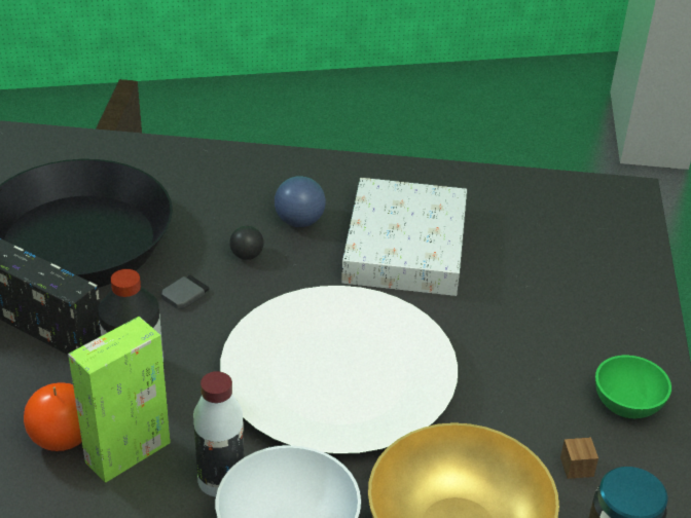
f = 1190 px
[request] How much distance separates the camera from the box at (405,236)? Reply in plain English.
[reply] The depth is 1.50 m.
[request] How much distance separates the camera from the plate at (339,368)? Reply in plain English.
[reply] The depth is 1.36 m.
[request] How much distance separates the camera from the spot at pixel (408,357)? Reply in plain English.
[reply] The depth is 1.38 m.
